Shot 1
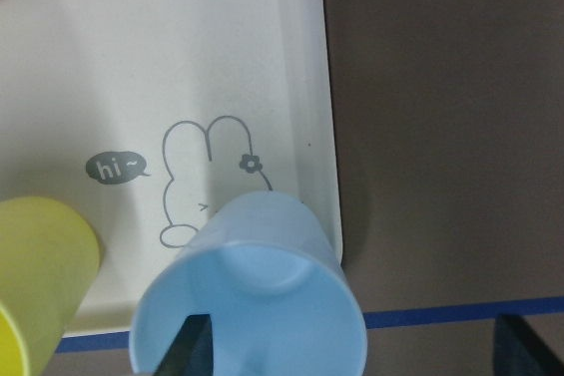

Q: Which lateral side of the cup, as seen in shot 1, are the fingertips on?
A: Right
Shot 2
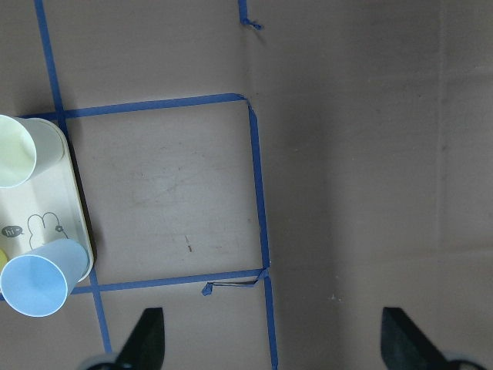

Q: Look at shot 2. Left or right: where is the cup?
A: Left
